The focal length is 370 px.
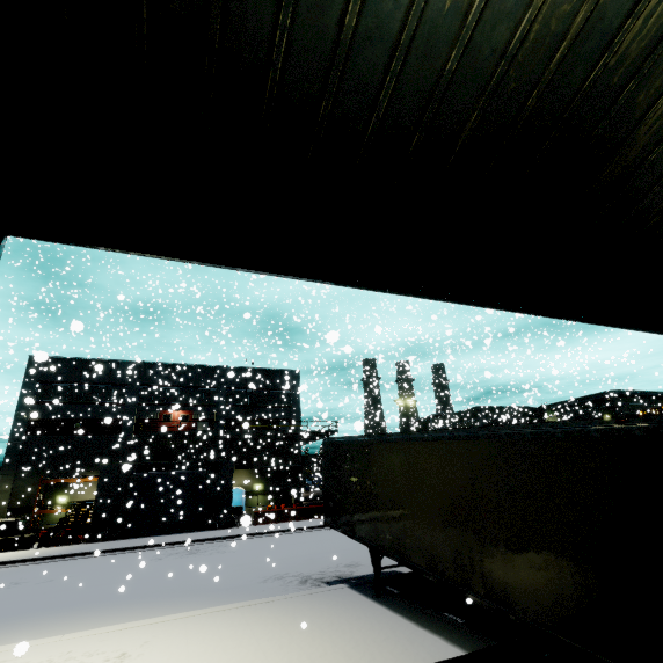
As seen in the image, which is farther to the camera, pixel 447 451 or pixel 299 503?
pixel 299 503

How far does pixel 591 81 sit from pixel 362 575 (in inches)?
559

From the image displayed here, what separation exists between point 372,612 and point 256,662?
9.95ft

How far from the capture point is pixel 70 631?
30.5 feet

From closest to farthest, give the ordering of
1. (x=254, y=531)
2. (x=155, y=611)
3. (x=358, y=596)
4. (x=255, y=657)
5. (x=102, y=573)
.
(x=255, y=657) < (x=358, y=596) < (x=155, y=611) < (x=102, y=573) < (x=254, y=531)

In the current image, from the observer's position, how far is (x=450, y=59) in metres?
3.22

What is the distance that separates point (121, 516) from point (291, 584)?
1913 cm

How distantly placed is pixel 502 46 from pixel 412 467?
7.36 metres

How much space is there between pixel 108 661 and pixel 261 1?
396 inches

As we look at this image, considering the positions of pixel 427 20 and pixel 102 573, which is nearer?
pixel 427 20

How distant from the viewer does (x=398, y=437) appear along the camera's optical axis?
8727 mm

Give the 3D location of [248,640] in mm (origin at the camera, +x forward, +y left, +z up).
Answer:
(7243, 1636, -6140)

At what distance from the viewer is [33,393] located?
107 ft

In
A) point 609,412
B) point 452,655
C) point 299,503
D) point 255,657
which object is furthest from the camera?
point 609,412

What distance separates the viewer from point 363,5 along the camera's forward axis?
287 cm

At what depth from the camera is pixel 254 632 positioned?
7.63 meters

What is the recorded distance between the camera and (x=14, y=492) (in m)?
30.0

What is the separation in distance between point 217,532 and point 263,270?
86.7 ft

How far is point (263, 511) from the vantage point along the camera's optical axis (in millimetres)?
28468

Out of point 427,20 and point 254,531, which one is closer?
point 427,20

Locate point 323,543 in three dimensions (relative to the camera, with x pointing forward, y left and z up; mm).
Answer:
(19763, 386, -11472)

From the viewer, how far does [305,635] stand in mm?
7254

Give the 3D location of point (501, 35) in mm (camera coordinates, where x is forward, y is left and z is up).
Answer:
(3159, -1438, 2493)
